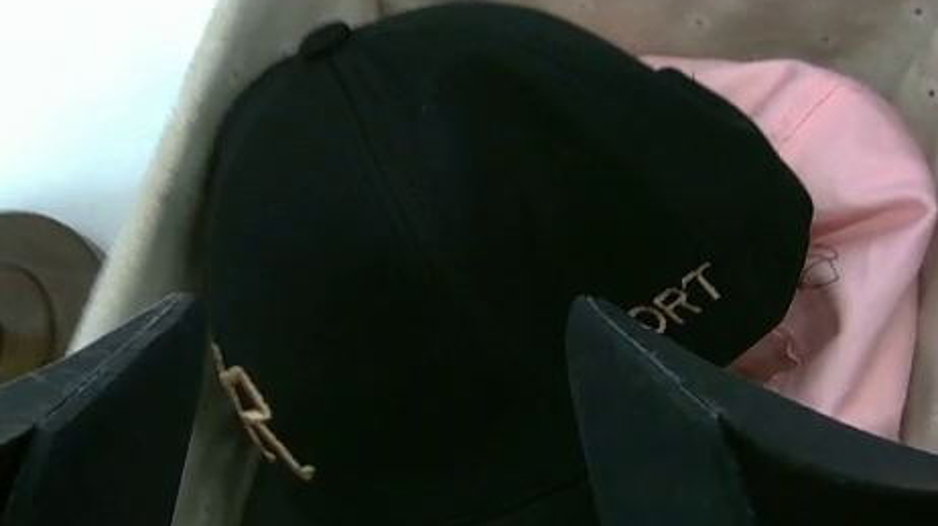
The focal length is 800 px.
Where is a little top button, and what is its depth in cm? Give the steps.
Pixel: (323, 39)
Endpoints: (304, 56), (343, 23)
Apparent span = √((343 − 304)² + (56 − 23)²) = 51 px
Physical span ≈ 1.5 cm
Distance = focal length × physical span / apparent span = 800 × 1.5 / 51 = 23.5 cm
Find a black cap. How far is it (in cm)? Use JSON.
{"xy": [455, 167], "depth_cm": 18.8}
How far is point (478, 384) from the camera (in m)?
0.19
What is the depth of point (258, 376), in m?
0.20
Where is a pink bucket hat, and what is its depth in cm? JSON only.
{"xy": [839, 354], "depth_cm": 22.1}
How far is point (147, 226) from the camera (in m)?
0.25
